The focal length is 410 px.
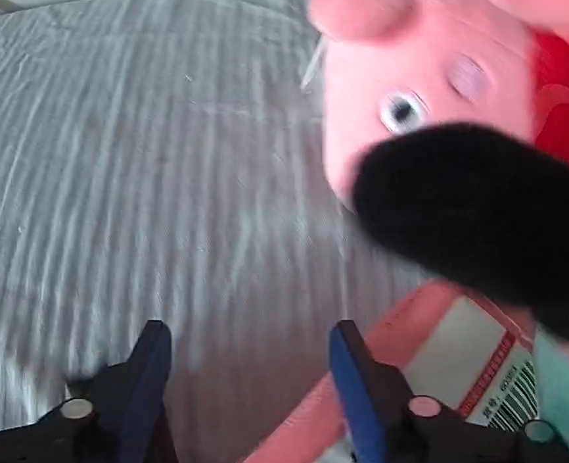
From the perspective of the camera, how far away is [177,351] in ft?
0.461

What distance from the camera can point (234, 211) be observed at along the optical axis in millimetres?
168

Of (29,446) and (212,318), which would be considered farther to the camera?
(212,318)

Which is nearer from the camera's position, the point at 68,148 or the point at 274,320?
the point at 274,320

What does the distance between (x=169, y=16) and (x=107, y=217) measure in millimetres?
145

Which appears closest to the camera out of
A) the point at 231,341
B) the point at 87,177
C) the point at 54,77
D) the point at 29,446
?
the point at 29,446

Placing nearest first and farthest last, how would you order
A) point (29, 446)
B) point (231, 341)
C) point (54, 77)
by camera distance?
point (29, 446), point (231, 341), point (54, 77)

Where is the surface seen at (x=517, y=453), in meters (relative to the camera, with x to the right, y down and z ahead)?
(0.050, 0.046, 0.065)

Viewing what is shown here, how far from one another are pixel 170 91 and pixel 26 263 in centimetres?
11.1

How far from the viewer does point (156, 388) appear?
0.304 feet

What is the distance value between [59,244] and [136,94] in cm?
8.9

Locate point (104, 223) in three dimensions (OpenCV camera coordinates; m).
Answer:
(-0.075, -0.003, 0.159)

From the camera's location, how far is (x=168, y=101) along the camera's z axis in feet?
0.626

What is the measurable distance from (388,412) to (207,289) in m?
0.091

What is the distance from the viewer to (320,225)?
16.9cm

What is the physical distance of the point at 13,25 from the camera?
21.3 centimetres

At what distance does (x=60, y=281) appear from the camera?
0.145m

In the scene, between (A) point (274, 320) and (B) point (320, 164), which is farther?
(B) point (320, 164)

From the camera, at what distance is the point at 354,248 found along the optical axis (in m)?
0.166

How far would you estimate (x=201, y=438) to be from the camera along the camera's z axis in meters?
0.127

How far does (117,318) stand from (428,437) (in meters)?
0.117

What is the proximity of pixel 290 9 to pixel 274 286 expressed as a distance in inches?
7.28

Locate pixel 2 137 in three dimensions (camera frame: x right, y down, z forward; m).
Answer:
(-0.147, -0.050, 0.171)
